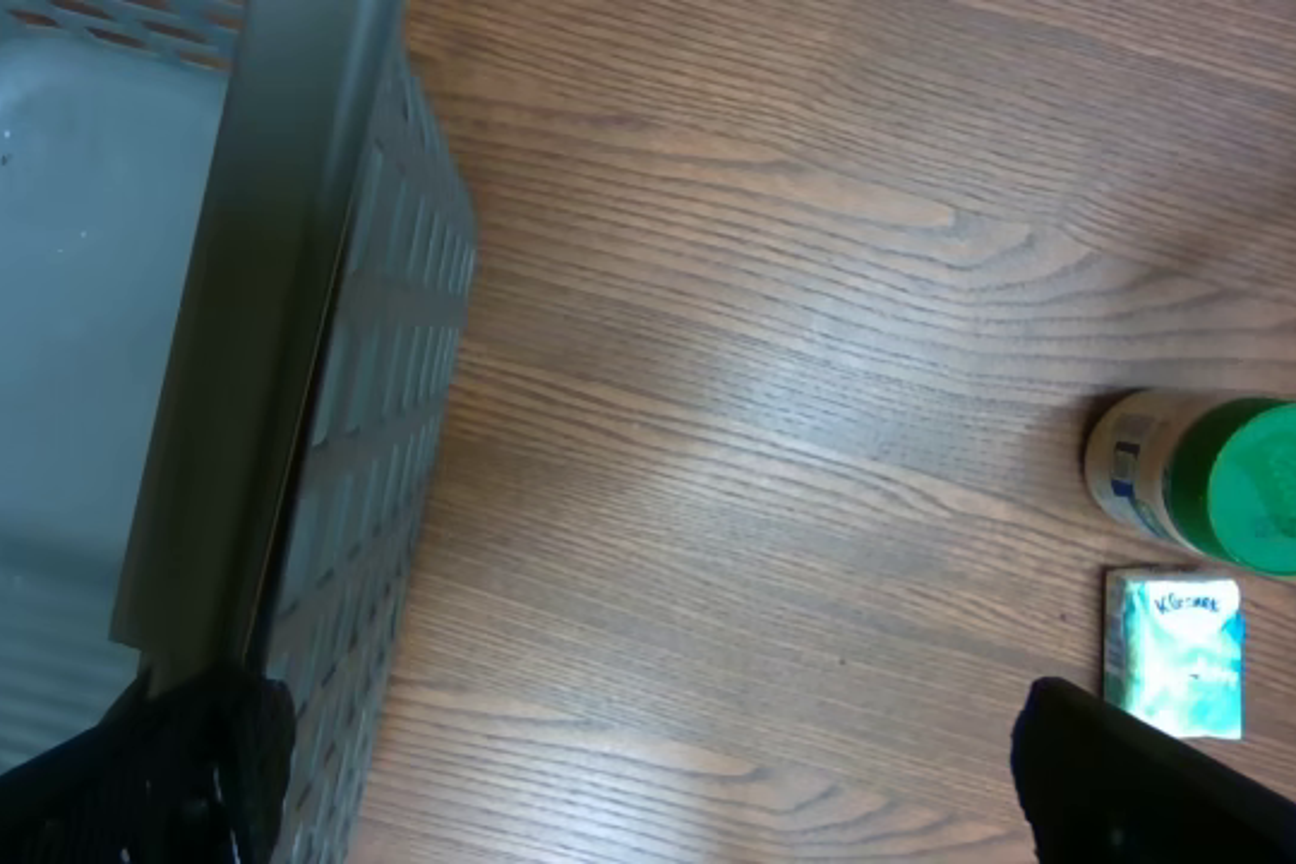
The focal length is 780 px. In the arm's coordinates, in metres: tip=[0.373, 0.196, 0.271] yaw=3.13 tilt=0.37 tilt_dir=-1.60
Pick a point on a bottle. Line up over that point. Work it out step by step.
Bottle: pixel (1242, 476)
Where the gripper would land: (638, 453)
Error right in the picture ~ 0.224 m
Error up in the picture ~ 0.004 m
Picture right, in the arm's axes = (cos(yaw), sin(yaw)) = (cos(3.13), sin(3.13)) = (-1.000, 0.012)
Picture up, in the arm's axes = (-sin(yaw), cos(yaw)) = (-0.012, -1.000)
Move = error right * picture right + error up * picture up = 0.224 * (-1.000, 0.012) + 0.004 * (-0.012, -1.000) = (-0.224, -0.001) m
New position = tip + move = (0.373, 0.196) + (-0.224, -0.001) = (0.149, 0.195) m
Length of the move = sqrt((-0.224)**2 + (-0.001)**2) = 0.224 m
Lined up before the move (within 0.02 m)? 0.224 >= 0.02, so no
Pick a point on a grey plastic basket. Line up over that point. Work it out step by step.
Grey plastic basket: pixel (68, 195)
Where the gripper would land: (638, 453)
Error right in the picture ~ -0.259 m
Error up in the picture ~ 0.116 m
Picture right, in the arm's axes = (cos(yaw), sin(yaw)) = (cos(3.13), sin(3.13)) = (-1.000, 0.012)
Picture up, in the arm's axes = (-sin(yaw), cos(yaw)) = (-0.012, -1.000)
Move = error right * picture right + error up * picture up = -0.259 * (-1.000, 0.012) + 0.116 * (-0.012, -1.000) = (0.258, -0.119) m
New position = tip + move = (0.373, 0.196) + (0.258, -0.119) = (0.631, 0.077) m
Length of the move = sqrt(0.258**2 + (-0.119)**2) = 0.284 m
Lined up before the move (within 0.02 m)? 0.284 >= 0.02, so no
